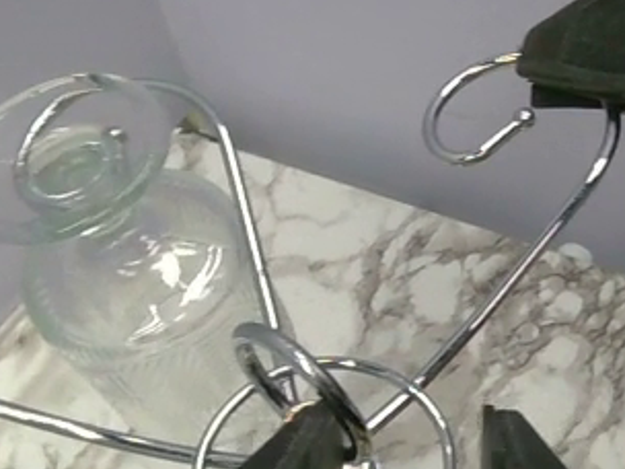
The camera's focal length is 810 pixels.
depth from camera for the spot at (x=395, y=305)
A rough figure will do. 59 centimetres
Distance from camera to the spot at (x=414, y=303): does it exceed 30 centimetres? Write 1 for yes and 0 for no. 1
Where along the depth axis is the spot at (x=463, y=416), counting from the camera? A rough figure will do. 53 centimetres
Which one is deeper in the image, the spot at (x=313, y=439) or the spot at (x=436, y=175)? the spot at (x=436, y=175)
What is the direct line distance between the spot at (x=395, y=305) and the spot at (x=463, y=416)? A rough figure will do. 10 centimetres
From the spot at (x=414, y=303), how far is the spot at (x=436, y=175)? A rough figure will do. 13 centimetres
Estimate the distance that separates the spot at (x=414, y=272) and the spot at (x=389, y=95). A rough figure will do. 14 centimetres
